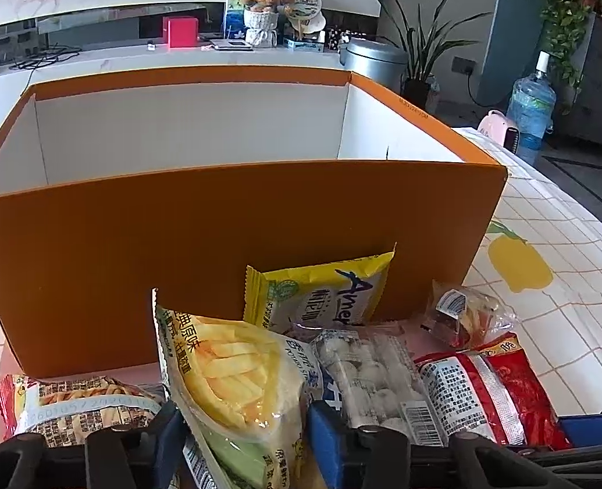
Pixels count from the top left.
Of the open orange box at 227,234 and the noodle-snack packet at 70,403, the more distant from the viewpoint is the open orange box.
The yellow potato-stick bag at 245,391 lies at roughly 5.4 inches from the camera.
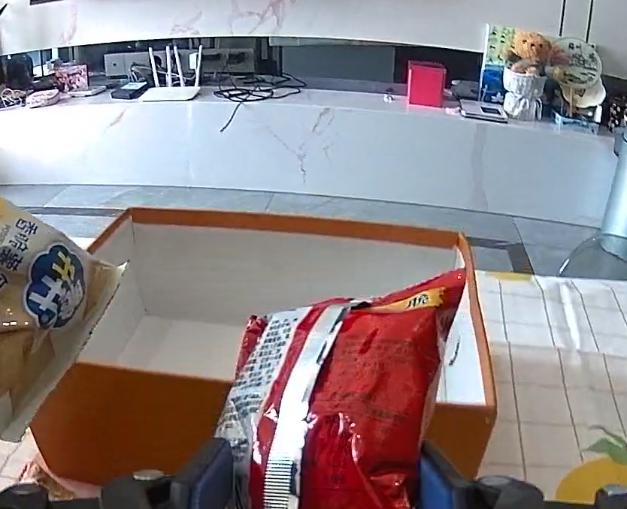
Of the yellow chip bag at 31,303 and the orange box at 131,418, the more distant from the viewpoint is the orange box.
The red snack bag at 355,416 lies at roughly 5.1 inches from the camera.
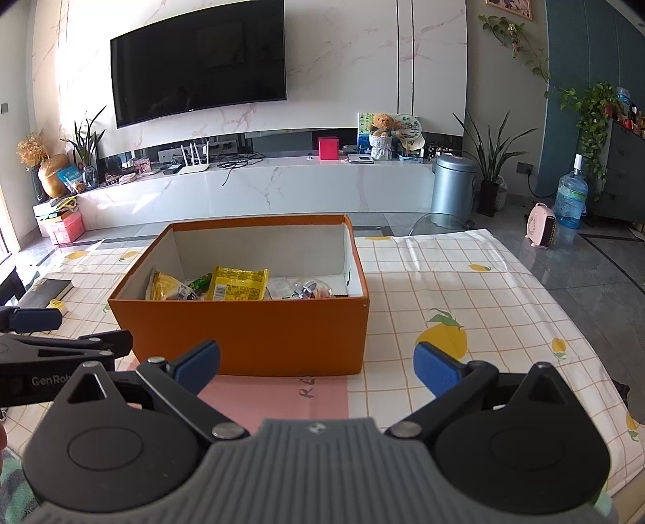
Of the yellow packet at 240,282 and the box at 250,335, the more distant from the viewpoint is the yellow packet.
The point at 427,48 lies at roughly 57.1 inches from the camera.
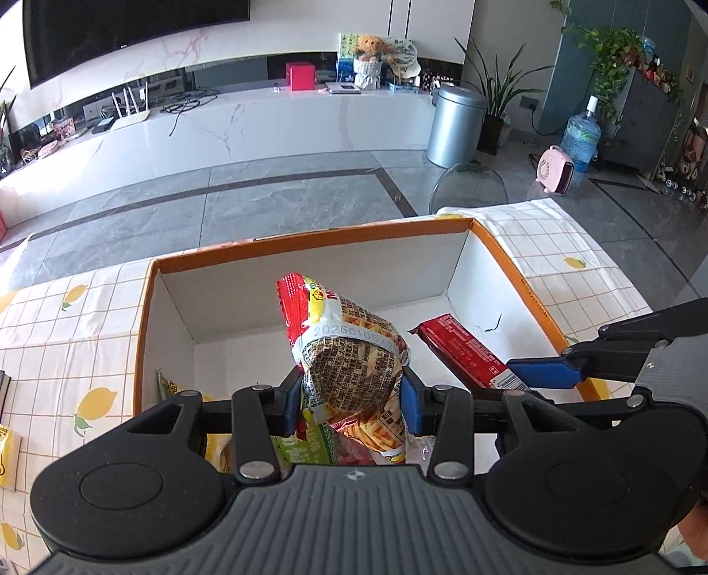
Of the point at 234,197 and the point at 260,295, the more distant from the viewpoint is the point at 234,197.
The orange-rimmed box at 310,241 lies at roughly 10.6 inches from the camera.
